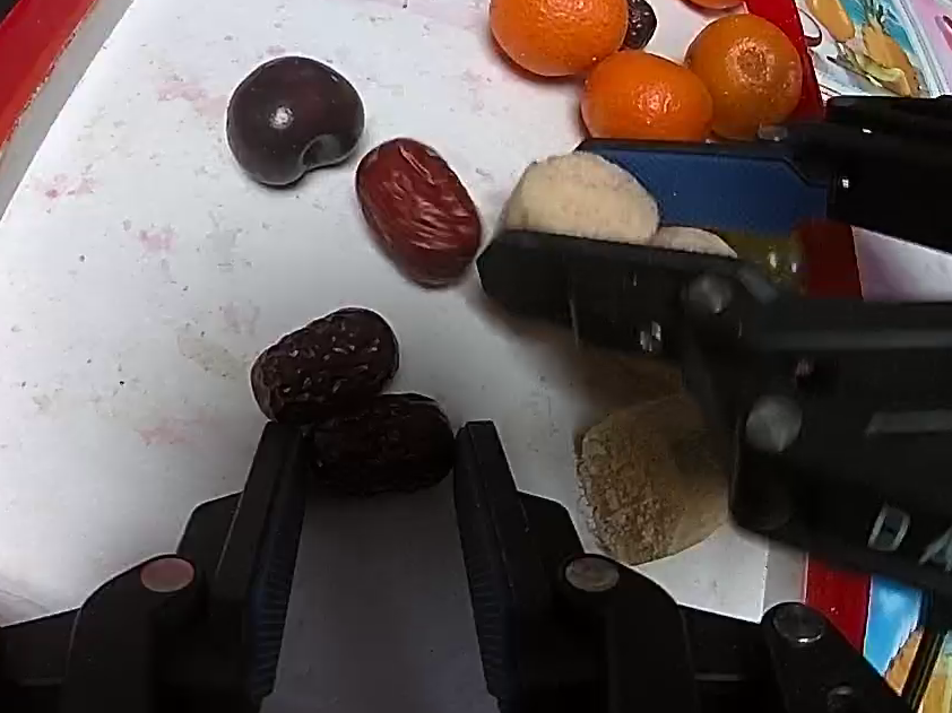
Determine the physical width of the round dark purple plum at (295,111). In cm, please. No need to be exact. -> Somewhere near 3 cm.
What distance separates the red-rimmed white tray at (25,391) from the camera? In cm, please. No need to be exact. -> 13 cm, roughly.
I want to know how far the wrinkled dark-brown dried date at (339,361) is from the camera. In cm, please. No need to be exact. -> About 12 cm.
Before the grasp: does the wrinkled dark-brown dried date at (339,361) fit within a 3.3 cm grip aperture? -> Yes.
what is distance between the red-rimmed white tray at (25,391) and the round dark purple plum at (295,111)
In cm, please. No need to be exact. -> My estimate is 8 cm.
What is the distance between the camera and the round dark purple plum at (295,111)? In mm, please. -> That's 141 mm.
